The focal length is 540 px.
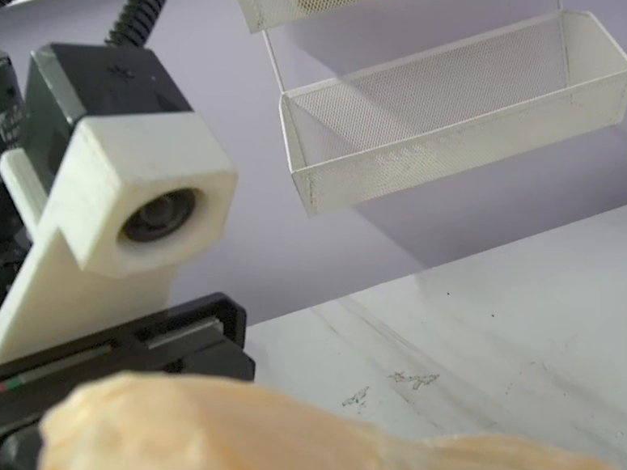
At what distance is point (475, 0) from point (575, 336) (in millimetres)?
346

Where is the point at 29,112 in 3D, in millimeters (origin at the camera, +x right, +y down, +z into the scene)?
(-61, -26, 128)

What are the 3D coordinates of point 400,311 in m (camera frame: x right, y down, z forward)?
(0.098, 0.077, 0.586)

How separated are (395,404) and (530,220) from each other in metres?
0.33

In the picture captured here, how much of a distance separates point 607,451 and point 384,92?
389mm

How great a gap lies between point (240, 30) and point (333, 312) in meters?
0.31

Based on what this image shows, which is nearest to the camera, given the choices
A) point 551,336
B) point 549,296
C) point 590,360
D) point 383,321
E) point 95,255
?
point 95,255

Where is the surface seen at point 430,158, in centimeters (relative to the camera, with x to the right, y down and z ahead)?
(11.2, -6.8, 50.2)

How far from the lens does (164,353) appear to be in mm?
170

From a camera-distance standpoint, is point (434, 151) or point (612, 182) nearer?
point (434, 151)

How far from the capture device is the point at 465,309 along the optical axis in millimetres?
552

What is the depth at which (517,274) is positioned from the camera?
1.884ft

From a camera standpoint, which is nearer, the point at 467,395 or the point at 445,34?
the point at 467,395

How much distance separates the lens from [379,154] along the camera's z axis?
0.49 meters

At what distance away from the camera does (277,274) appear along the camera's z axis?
698mm

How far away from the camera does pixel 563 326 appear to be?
0.48 metres

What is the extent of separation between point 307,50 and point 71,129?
0.50m

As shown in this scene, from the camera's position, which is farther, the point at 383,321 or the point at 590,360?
the point at 383,321

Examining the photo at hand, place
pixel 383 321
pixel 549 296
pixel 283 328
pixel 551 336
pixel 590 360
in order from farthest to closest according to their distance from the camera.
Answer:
pixel 283 328 > pixel 383 321 > pixel 549 296 > pixel 551 336 > pixel 590 360

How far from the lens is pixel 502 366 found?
0.47m

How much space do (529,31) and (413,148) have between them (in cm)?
21.3

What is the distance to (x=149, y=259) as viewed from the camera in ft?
0.44

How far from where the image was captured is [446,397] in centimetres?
45.8
